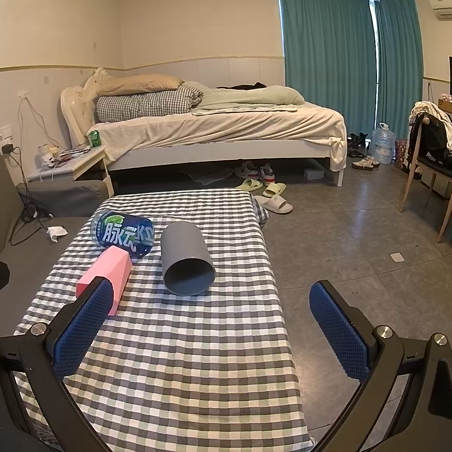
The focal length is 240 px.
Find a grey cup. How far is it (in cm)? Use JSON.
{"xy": [188, 269], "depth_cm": 34.2}
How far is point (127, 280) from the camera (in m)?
0.35
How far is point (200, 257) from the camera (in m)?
0.30
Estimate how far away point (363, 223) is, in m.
1.27
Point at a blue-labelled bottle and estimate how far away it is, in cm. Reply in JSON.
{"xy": [132, 233], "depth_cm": 36.7}
